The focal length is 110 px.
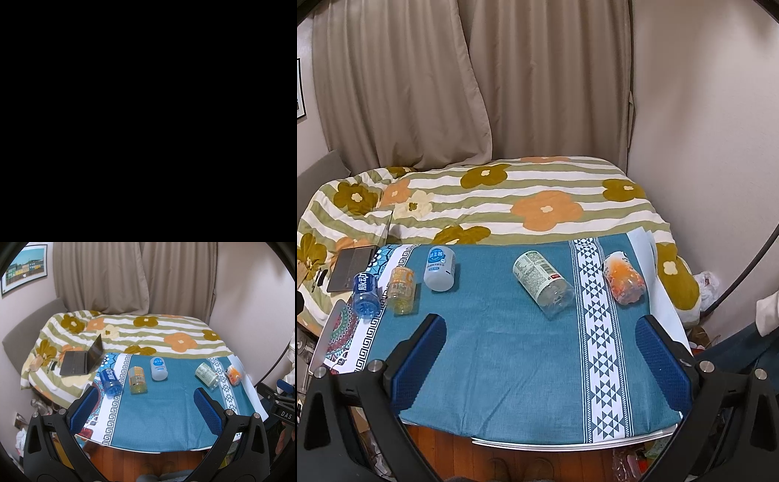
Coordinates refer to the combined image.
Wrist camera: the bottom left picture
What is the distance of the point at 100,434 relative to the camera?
263mm

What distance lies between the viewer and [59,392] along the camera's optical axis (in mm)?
587

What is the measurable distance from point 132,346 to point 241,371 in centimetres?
76.5

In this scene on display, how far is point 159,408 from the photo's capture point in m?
0.346

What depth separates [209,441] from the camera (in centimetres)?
23.7

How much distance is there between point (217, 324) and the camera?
1.220m

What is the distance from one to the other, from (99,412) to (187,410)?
0.298 meters

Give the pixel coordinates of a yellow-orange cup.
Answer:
(137, 382)

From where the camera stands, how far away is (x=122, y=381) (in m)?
0.426

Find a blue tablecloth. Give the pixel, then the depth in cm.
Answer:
(162,408), 34.5 cm

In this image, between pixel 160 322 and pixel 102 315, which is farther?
pixel 102 315

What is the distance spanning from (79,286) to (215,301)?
183.4cm

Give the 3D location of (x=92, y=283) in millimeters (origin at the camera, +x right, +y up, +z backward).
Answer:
(-701, 928, -1133)

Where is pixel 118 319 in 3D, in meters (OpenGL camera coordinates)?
(-0.317, 0.402, -1.207)

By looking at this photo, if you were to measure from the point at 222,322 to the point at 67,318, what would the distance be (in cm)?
180.2

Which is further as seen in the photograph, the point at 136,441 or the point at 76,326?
the point at 76,326

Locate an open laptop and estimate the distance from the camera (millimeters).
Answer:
(83, 358), 794 millimeters

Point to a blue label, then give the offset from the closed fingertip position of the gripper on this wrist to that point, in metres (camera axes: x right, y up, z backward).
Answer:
[158,369], offset (0.043, -0.013, -0.268)

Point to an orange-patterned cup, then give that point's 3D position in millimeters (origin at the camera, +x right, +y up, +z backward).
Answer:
[233, 375], at (377, -87, -381)

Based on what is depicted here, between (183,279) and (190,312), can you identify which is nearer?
(183,279)

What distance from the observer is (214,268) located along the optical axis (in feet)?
3.164

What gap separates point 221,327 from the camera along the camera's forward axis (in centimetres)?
113.4

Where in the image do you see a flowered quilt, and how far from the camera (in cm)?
[147,334], 101.6 cm
